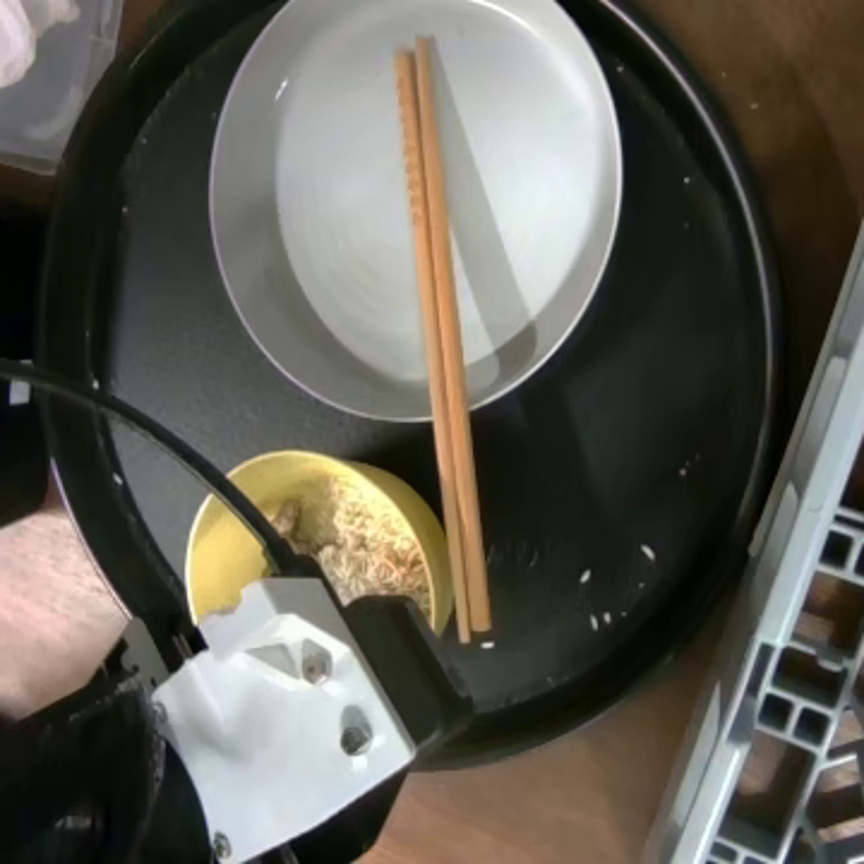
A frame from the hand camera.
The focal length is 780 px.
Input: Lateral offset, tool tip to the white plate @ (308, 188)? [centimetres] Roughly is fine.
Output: 10 centimetres to the left
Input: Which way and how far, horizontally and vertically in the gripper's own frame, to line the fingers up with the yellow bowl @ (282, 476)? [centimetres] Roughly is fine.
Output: 11 centimetres to the left, 9 centimetres down
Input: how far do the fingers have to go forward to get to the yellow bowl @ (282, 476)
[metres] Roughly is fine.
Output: approx. 0.23 metres
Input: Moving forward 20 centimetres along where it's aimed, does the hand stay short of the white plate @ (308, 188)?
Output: yes
